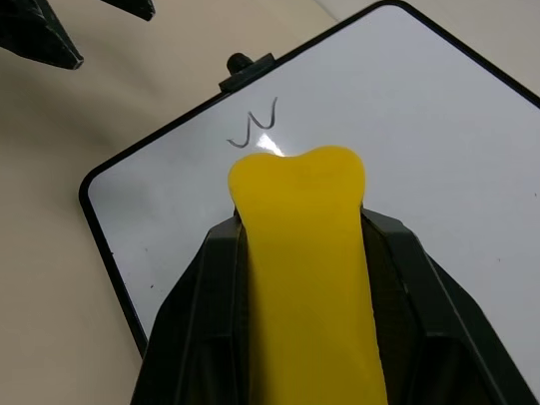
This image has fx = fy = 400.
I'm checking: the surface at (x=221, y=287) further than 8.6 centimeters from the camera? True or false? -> false
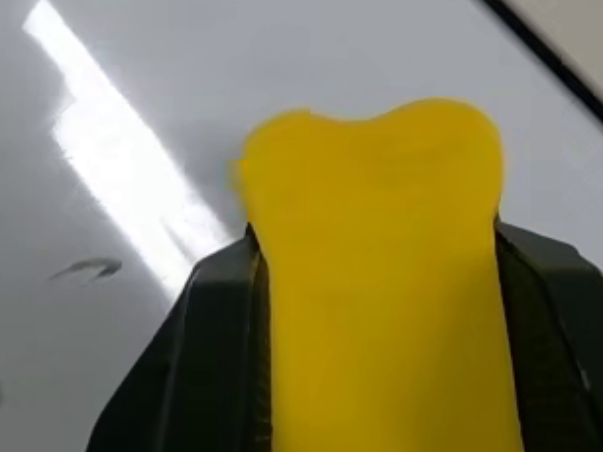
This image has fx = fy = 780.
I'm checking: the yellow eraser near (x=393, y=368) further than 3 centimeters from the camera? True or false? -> true
